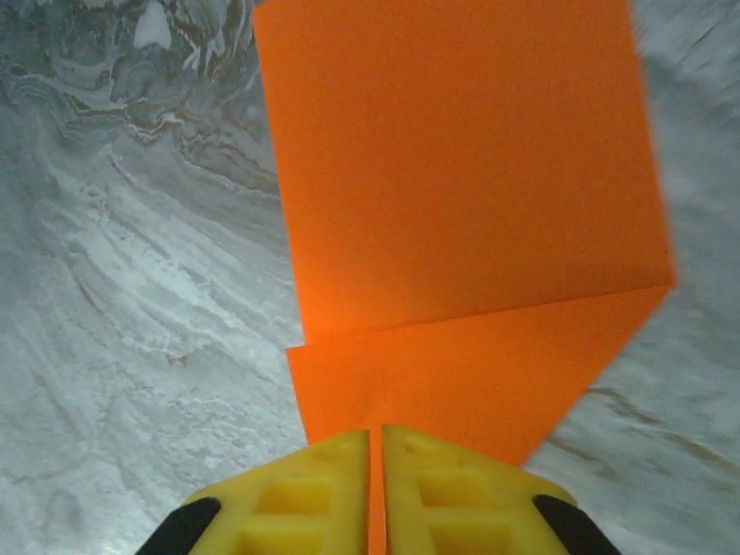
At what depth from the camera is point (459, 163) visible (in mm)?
120

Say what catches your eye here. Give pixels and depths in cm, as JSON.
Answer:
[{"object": "paper", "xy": [461, 195], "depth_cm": 11.9}]

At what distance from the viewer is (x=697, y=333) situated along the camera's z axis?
98mm

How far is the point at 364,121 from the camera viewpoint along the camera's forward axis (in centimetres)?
13.2

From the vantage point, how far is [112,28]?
0.182 m

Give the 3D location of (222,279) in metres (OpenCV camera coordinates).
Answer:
(-0.053, 0.000, 0.159)

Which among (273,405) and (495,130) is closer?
(495,130)

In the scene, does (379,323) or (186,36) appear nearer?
(379,323)

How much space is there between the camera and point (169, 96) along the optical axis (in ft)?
0.554

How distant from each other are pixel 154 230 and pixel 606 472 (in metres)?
0.169

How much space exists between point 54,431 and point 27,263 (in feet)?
0.267

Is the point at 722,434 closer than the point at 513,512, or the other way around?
the point at 513,512

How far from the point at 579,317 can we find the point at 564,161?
0.124 ft

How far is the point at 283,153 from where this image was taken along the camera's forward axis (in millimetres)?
145

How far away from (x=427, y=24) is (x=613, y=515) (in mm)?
133

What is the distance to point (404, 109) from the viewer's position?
126 mm

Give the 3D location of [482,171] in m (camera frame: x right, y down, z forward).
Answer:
(0.029, -0.028, 0.117)

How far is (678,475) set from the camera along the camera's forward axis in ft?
0.329
